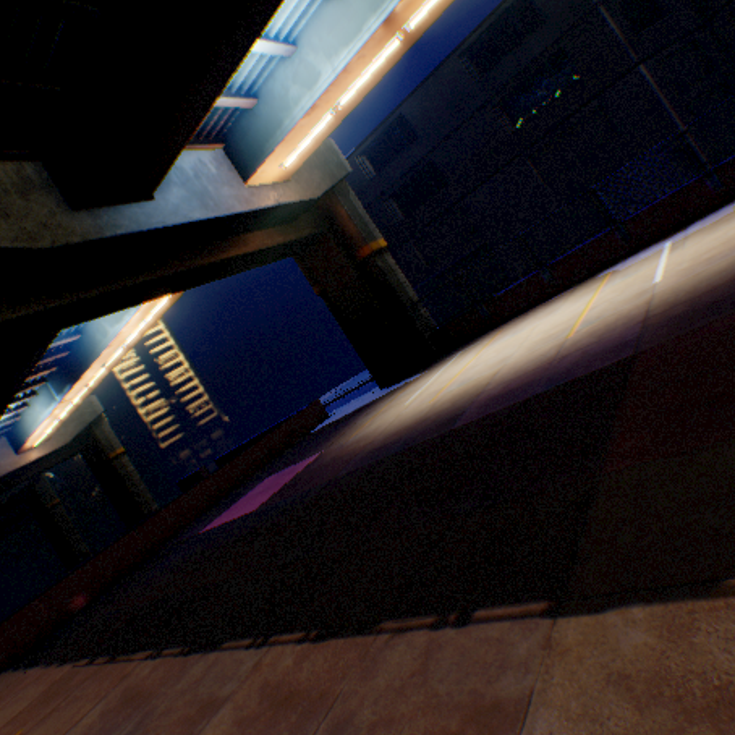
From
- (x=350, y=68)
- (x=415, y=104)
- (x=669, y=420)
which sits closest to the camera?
(x=669, y=420)

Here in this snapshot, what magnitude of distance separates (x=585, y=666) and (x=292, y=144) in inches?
549

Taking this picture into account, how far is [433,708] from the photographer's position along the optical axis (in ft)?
10.3

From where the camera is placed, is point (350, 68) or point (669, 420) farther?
point (350, 68)

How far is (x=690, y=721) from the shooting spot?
89.4 inches

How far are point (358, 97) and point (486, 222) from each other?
14.9 meters

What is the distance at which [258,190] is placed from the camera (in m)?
14.8

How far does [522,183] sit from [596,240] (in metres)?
11.7

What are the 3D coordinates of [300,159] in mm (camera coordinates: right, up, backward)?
(-2067, 6338, -15228)

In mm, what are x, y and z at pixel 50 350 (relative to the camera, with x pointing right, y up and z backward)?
(-14253, 841, -22162)

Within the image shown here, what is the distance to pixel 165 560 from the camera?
13.1 meters

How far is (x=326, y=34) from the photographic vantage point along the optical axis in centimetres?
1176

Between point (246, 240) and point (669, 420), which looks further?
point (246, 240)

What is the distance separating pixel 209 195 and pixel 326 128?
388 cm

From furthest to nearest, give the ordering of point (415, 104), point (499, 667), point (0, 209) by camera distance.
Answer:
point (415, 104) > point (0, 209) > point (499, 667)

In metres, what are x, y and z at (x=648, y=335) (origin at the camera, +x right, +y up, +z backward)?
(3.74, 0.46, -7.28)

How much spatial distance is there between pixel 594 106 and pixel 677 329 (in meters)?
20.6

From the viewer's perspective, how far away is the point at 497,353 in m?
12.9

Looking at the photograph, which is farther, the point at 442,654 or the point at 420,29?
the point at 420,29

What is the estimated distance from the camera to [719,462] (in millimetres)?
3770

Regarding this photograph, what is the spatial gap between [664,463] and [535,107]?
82.9 ft

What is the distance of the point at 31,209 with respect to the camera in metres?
9.58

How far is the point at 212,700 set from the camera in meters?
4.74
